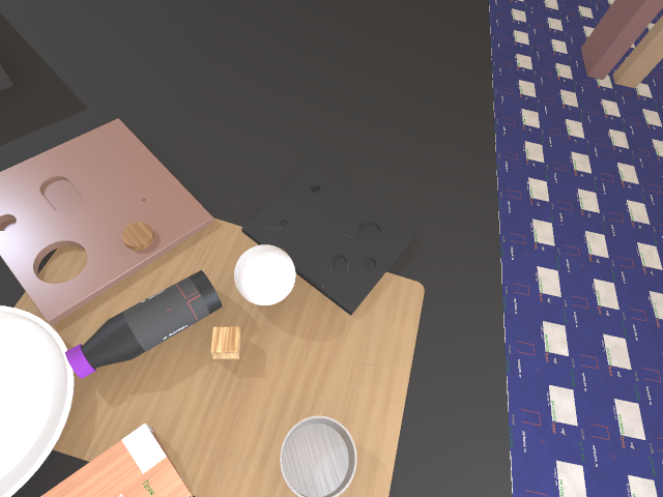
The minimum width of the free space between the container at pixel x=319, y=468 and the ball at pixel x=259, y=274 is 121 mm.
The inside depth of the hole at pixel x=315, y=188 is 6 mm.
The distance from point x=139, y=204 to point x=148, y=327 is 175 mm.
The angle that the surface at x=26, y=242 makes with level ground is 0°.
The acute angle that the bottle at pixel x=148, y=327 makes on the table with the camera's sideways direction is 37°.
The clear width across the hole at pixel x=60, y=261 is 53 mm.
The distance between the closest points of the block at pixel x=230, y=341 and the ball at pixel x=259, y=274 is 29 mm.
